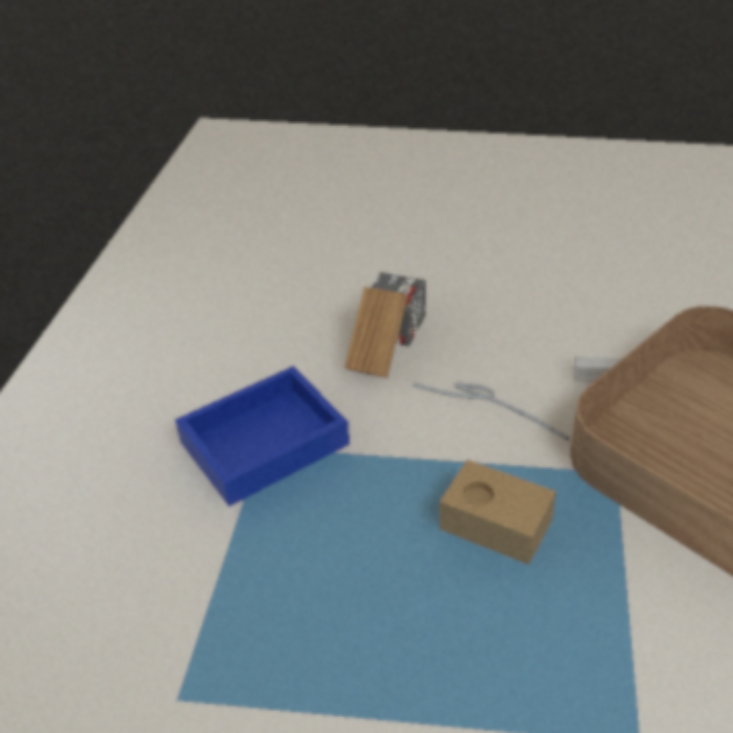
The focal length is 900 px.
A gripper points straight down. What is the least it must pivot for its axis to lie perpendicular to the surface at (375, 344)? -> 41 deg
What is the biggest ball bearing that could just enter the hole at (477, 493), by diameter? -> 2.9 cm
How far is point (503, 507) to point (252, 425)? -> 27.9 cm
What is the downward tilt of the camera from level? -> 41 deg
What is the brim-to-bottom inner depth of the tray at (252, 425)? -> 2.5 cm
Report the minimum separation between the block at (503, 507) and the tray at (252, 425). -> 12.7 cm
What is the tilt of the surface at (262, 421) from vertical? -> 90 deg
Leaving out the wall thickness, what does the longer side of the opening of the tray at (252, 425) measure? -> 11.8 cm
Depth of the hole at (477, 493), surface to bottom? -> 0.9 cm
